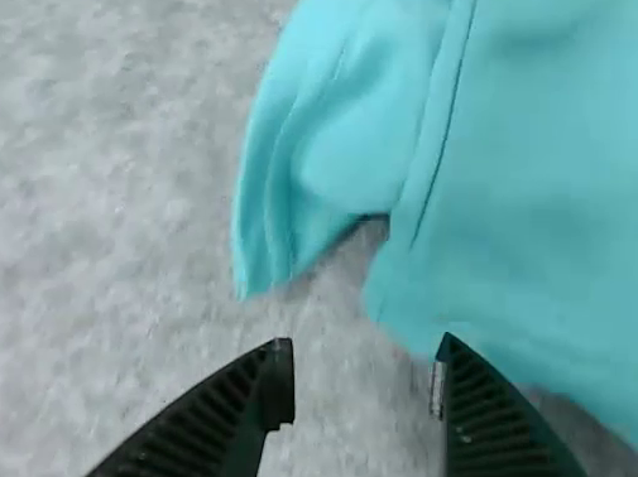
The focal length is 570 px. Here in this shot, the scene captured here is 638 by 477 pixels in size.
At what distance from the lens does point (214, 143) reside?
17.3 centimetres

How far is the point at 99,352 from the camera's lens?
0.173m

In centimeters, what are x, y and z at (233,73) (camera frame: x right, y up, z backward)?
(-2.6, 4.9, -17.3)

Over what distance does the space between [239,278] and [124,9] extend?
87 mm

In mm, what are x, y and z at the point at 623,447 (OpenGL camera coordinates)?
(93, -64, -175)

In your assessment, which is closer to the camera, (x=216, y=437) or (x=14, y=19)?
(x=216, y=437)

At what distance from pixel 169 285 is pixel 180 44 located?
0.072m

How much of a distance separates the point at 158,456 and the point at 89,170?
0.108 metres

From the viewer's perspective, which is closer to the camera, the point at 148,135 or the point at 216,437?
the point at 216,437

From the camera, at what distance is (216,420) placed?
102 mm

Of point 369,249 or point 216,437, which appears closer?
point 216,437

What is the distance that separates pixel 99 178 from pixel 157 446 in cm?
10.3

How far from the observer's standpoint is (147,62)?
0.173 metres

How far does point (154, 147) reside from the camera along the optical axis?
0.173m

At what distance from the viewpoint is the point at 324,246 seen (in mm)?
168

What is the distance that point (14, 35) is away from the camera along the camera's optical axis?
0.174 m

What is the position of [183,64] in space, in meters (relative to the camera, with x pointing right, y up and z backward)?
(-0.040, 0.052, -0.173)

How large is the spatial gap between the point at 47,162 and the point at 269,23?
0.079 m

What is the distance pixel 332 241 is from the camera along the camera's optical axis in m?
0.169

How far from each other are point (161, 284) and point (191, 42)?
0.073 m

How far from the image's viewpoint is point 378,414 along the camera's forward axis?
17.3 cm
